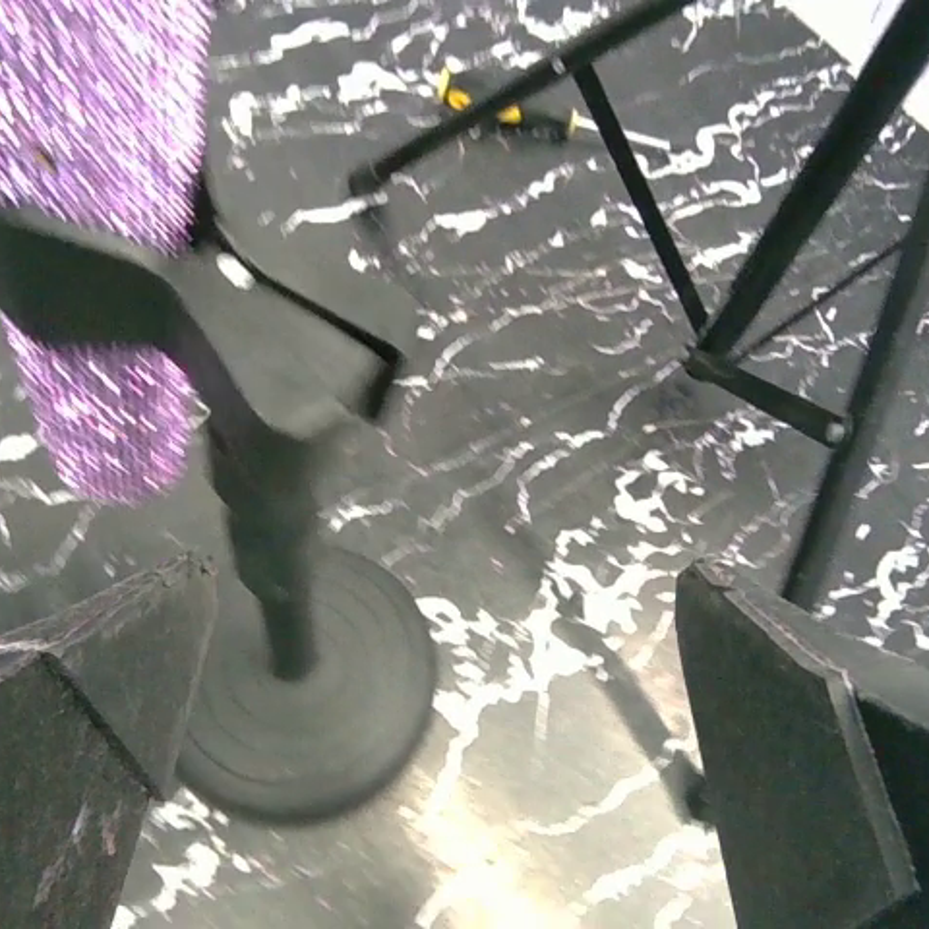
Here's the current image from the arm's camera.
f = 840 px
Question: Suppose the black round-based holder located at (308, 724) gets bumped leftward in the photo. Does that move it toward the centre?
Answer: No

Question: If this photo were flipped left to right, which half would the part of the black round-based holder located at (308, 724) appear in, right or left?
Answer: Right

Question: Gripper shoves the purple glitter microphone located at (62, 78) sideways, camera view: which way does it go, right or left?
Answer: Left

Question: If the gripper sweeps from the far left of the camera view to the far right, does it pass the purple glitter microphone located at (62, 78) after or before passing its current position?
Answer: Before

